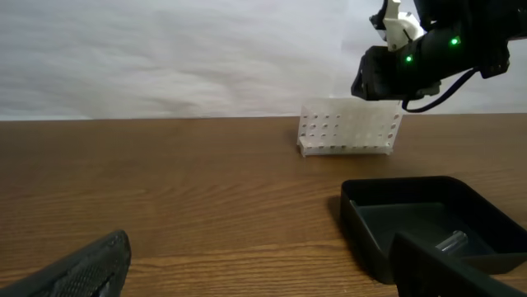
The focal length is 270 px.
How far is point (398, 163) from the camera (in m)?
0.490
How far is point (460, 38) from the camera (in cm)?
25.0
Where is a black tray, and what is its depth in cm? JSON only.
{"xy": [431, 206], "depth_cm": 38.8}
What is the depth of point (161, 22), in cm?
51.9
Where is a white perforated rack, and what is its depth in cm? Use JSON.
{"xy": [348, 126], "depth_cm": 48.5}
